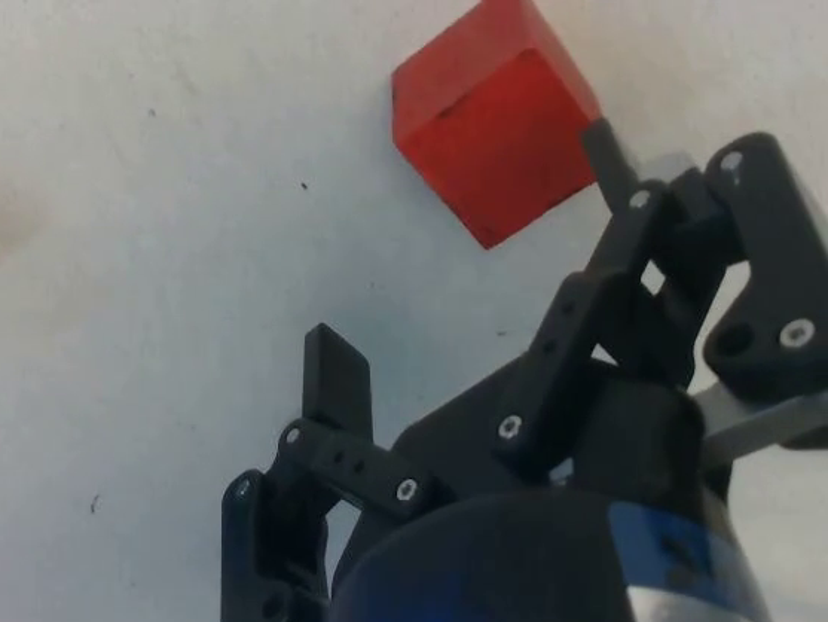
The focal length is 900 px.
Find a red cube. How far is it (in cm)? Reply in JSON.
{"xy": [492, 100], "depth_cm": 25.4}
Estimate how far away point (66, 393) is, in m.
0.406
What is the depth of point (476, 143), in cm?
26.3
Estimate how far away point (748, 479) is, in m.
0.436
